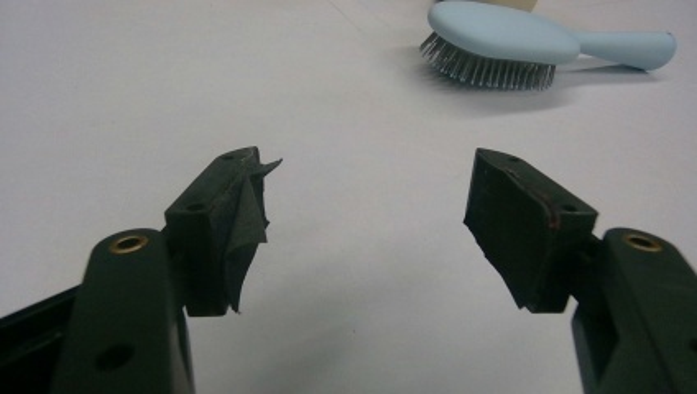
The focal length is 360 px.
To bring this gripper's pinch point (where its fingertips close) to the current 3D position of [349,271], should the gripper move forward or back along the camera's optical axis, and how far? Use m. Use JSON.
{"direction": "forward", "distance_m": 0.041}

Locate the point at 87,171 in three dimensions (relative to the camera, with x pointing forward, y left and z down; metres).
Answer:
(0.167, 0.123, -0.012)

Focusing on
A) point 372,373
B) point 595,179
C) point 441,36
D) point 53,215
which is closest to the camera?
point 372,373

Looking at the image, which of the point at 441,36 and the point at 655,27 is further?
the point at 655,27

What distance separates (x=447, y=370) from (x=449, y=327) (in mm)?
16

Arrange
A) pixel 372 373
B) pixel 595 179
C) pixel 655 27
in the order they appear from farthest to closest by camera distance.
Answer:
1. pixel 655 27
2. pixel 595 179
3. pixel 372 373

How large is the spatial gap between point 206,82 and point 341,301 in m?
0.170

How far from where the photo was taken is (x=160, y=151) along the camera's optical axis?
18.2 cm

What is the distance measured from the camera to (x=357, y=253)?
0.155m

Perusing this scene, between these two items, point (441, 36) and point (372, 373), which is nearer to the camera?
point (372, 373)

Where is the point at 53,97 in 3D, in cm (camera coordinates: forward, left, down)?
(20.1, 16.7, -5.7)

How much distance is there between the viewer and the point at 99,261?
66 millimetres

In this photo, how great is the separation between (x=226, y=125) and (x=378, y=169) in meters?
0.090

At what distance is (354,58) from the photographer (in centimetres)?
27.2

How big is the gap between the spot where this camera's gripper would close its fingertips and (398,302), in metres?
0.060

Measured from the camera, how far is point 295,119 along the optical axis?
21.3cm

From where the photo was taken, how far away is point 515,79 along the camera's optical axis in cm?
26.2

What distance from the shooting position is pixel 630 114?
0.265 m

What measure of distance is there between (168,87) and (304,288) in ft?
0.528

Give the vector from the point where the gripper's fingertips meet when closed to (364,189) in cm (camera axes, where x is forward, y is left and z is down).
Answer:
(7.4, -0.3, 0.1)

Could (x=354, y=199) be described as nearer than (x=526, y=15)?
Yes

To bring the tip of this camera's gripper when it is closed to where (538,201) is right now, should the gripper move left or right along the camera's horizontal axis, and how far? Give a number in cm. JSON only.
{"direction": "right", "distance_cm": 3.8}

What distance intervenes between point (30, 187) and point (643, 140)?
35.6 cm

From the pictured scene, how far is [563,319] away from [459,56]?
18.4 cm

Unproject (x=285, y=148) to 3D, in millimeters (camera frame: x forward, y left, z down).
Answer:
(195, 35, -27)

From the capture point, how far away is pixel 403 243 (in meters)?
0.161

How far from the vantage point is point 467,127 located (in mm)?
229
